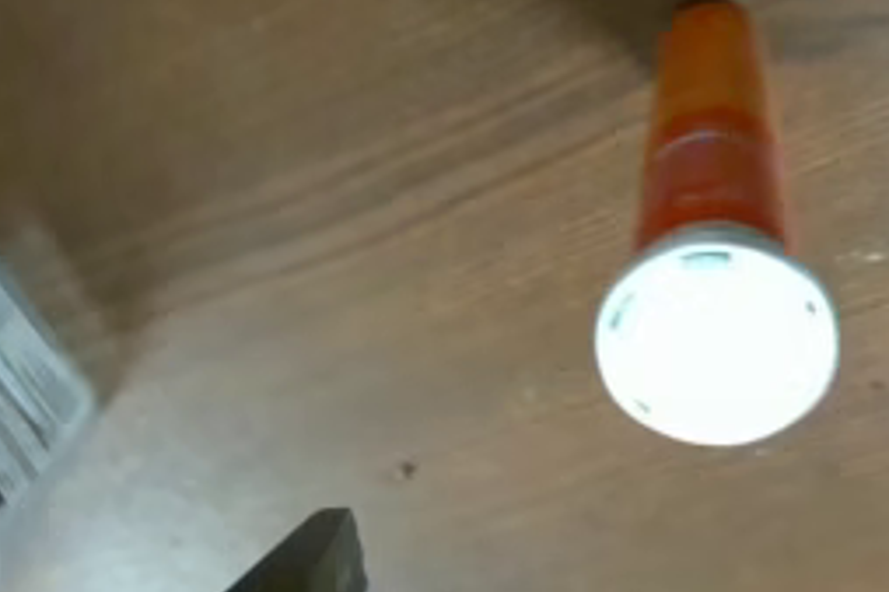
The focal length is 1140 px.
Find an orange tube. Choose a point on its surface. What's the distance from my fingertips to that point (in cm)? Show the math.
Where the fingertips would meet: at (603, 571), depth ~ 9.5 cm
Orange tube: at (712, 145), depth ~ 19.6 cm
Ahead = object depth - fingertip depth = 19.6 - 9.5 = 10.1 cm
Right of the fingertips ~ 1.9 cm
Down from the fingertips ~ -3.6 cm
Total distance = sqrt(ahead**2 + right**2 + down**2) = sqrt(10.1**2 + 1.9**2 + (-3.6)**2) = 10.9 cm
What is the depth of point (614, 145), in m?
0.30
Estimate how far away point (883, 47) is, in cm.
28.5
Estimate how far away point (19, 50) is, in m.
0.30
